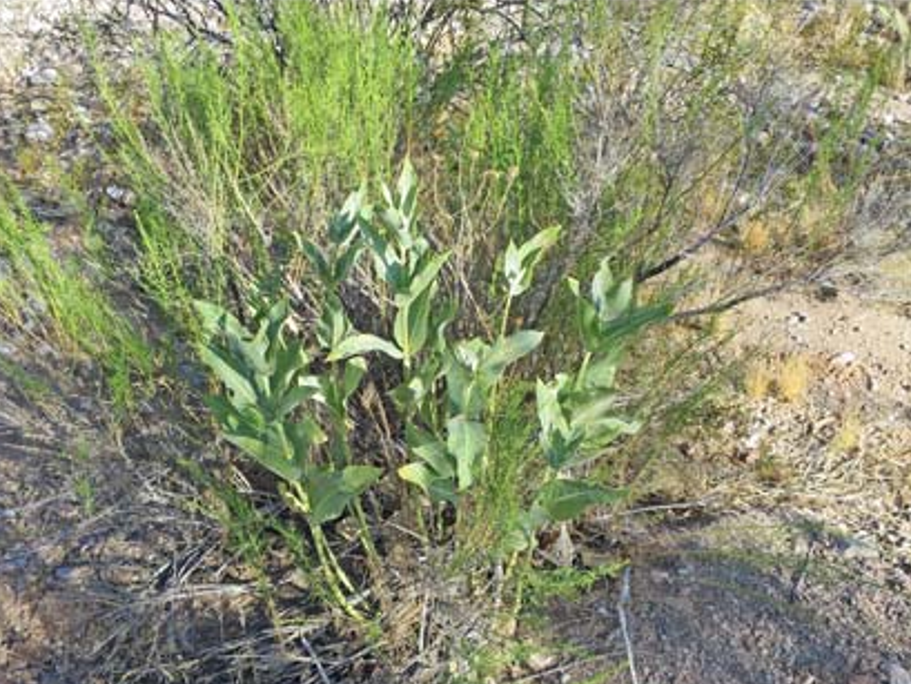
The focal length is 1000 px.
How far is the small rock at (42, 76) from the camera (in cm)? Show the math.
Endpoints: (24, 76), (59, 76)
Real size: about 14.2 cm
Size in the image = 59 - 24 = 35 px
Distance from the camera = focal length * real size / size in the image = 1000 * 14.2 / 35 = 405.7 cm
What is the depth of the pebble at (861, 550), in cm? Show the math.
Endpoints: (843, 552), (879, 552)
Real size: about 8.7 cm
Size in the image = 879 - 843 = 36 px
Distance from the camera = focal length * real size / size in the image = 1000 * 8.7 / 36 = 241.7 cm
